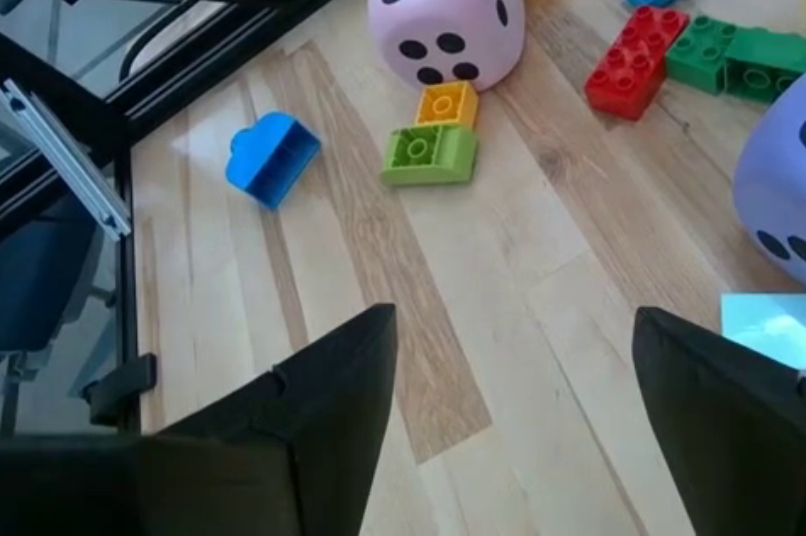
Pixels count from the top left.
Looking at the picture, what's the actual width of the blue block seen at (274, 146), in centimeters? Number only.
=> 5.4
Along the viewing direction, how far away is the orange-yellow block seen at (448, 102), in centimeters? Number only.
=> 35.6
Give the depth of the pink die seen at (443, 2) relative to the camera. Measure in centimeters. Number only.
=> 30.8
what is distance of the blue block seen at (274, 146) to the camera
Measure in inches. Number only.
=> 15.4
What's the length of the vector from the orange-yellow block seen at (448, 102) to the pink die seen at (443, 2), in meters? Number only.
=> 0.066
